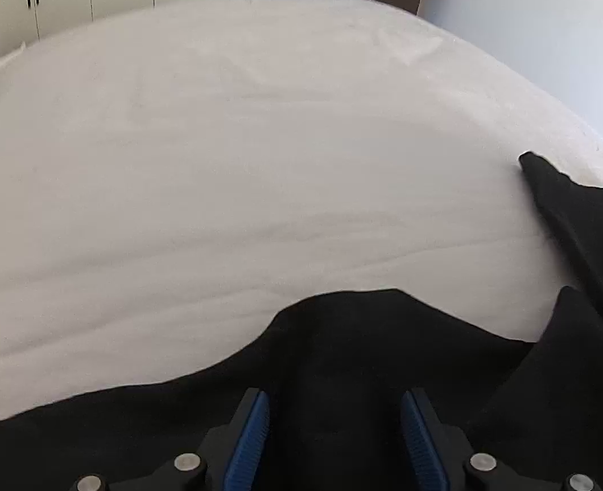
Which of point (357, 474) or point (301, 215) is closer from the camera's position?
point (357, 474)

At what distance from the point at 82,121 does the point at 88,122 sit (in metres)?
0.014

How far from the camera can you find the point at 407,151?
260mm

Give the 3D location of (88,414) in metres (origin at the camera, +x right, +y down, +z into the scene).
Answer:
(-0.091, 0.065, 0.116)

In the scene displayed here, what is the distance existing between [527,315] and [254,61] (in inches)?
15.49

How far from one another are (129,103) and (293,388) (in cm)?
32.4

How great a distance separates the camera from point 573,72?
110.0 centimetres

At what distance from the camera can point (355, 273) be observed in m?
0.172

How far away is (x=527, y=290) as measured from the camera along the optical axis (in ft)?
0.562

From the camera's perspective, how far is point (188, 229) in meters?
0.190

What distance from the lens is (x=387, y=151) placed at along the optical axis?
25.6 centimetres

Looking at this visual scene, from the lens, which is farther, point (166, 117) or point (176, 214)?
point (166, 117)

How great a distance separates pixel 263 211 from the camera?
0.661 feet

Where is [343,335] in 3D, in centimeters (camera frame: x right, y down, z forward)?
(1.7, 3.5, 13.6)

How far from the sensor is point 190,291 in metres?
0.162

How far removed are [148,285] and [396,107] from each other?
27.0 cm

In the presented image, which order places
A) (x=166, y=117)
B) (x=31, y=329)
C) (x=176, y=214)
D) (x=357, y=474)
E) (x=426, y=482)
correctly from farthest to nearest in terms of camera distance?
(x=166, y=117) > (x=176, y=214) > (x=31, y=329) > (x=357, y=474) > (x=426, y=482)

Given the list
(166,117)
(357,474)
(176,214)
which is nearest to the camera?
(357,474)

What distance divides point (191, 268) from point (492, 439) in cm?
15.5

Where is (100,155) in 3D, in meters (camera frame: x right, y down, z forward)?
(-0.159, -0.076, 0.245)

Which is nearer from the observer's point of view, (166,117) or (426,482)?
(426,482)

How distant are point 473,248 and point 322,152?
0.398 feet

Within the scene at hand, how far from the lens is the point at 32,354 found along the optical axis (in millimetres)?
133
